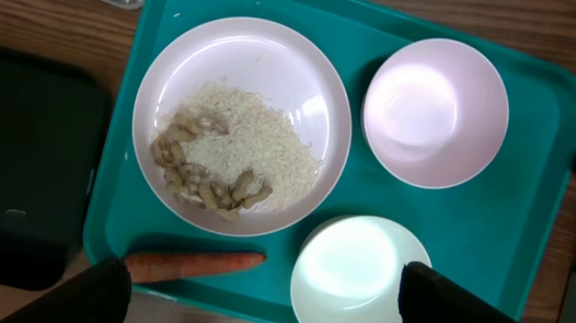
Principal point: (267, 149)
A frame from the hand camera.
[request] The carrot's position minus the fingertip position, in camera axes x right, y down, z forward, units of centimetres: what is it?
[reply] (-9.4, 6.6, 20.5)
